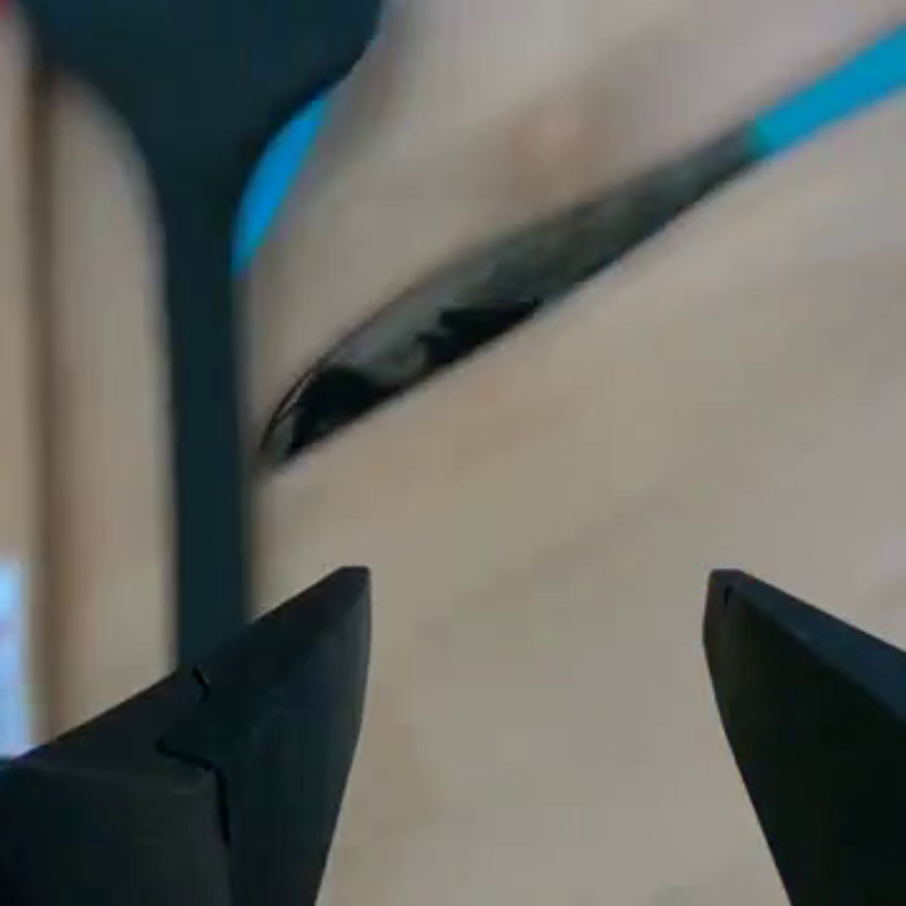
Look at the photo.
If you rotated this photo by 180 degrees, would the black spatula handle at (205, 378) be the lower of the two, compared with the blue handle at (897, 71)?

no

Using clock directions with 12 straight ahead, is the black spatula handle at (205, 378) nearer 9 o'clock or 3 o'clock for someone in front of the camera facing it?

3 o'clock

Which thirds line could the blue handle at (897, 71) reach without crossing the centre of the frame: left or right?

right

Scanning the photo bottom row first and moving up, which gets encountered later, the black spatula handle at (205, 378) or the blue handle at (897, 71)?

the blue handle

